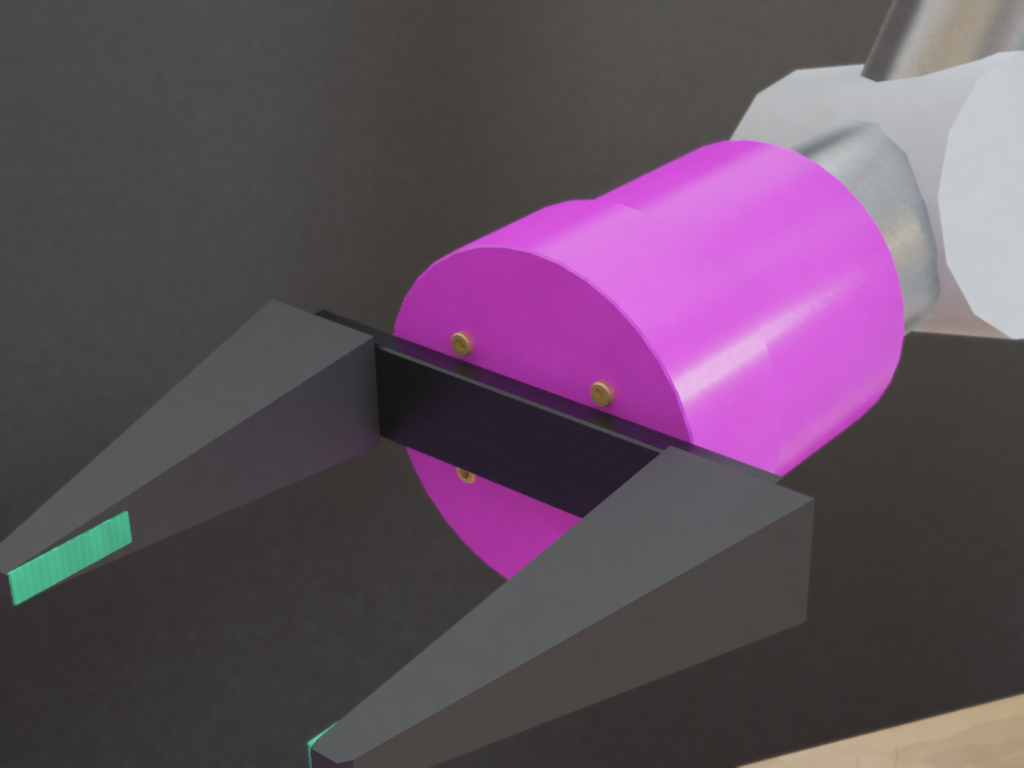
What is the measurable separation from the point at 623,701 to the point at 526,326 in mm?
389

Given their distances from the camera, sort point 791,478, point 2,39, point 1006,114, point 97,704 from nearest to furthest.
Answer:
point 1006,114
point 2,39
point 97,704
point 791,478

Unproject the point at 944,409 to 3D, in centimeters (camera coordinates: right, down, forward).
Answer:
(19.1, 1.1, 77.6)

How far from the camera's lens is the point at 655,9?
0.671m

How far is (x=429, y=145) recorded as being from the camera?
2.039 ft

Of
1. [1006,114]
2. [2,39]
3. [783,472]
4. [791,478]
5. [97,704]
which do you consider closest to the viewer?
[783,472]

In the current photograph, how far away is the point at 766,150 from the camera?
374 millimetres

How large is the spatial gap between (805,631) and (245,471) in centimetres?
45.5

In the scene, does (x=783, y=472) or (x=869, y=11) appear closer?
(x=783, y=472)

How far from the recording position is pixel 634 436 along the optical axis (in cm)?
31.5

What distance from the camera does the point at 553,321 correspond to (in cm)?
32.4

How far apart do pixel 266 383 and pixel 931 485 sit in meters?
0.498

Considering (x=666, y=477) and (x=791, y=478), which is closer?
(x=666, y=477)

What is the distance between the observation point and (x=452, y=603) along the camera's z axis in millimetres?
644

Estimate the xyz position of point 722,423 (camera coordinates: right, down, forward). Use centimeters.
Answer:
(3.8, 0.7, 32.0)

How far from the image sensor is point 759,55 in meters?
0.701

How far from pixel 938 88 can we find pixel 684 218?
97 millimetres

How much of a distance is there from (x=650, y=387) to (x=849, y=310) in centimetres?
6.2

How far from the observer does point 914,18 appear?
0.421 m

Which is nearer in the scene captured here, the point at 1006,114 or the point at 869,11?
the point at 1006,114

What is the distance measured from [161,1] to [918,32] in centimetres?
25.7

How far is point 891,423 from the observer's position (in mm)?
759

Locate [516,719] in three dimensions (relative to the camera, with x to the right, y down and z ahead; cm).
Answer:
(0.1, 5.1, 26.7)
